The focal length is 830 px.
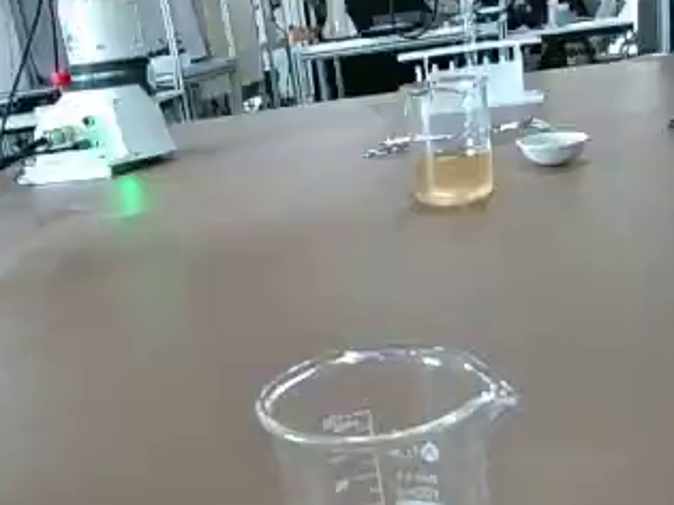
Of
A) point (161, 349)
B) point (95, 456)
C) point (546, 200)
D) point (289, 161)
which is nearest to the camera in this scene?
point (95, 456)

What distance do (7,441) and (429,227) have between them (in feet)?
1.227

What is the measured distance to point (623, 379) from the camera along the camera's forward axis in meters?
0.352

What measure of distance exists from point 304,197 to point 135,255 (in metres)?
0.204

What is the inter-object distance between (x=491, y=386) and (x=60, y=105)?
1.138m

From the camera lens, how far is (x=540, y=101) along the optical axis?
131.3cm

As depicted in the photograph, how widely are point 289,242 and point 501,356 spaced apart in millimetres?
308

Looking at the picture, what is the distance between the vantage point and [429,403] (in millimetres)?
224

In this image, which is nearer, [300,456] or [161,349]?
[300,456]

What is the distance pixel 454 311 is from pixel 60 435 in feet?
0.712

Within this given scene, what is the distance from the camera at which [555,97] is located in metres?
1.346

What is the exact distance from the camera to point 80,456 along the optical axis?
0.351 metres

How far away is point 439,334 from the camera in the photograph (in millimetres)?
433

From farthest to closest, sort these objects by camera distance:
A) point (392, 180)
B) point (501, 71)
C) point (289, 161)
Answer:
point (501, 71)
point (289, 161)
point (392, 180)

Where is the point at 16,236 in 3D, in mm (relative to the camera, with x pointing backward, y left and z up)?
(-858, 328, 15)

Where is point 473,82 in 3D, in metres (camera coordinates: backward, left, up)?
(-0.698, -0.113, 0.139)

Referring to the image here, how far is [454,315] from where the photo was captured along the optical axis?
459 millimetres

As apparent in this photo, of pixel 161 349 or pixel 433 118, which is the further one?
pixel 433 118

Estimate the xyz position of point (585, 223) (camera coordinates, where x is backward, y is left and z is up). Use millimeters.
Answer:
(-606, -181, 20)

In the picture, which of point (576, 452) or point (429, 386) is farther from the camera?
point (576, 452)

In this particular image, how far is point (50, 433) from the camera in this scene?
14.97 inches

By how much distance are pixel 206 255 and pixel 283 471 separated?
1.568 feet

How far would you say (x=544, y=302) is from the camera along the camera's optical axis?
457 mm
